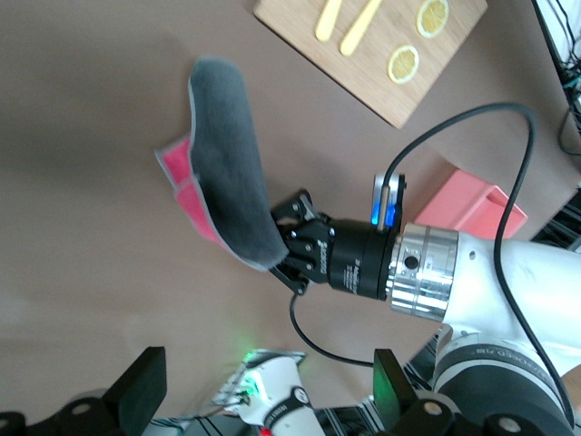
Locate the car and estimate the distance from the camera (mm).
car not visible

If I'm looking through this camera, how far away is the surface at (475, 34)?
approx. 619 millimeters

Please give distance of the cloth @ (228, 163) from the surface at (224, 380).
approx. 678 millimeters

